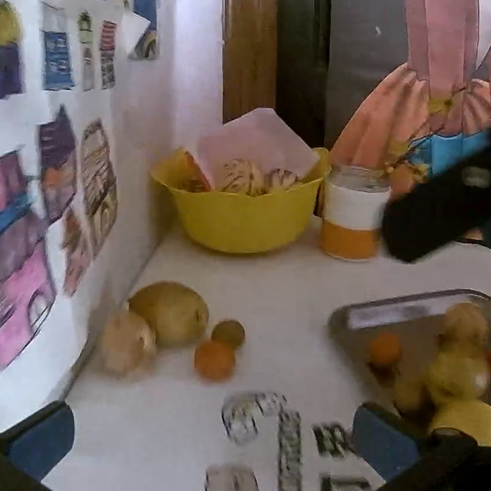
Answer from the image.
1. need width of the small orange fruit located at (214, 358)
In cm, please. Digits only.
3.2
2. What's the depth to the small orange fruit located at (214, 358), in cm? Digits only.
32.9
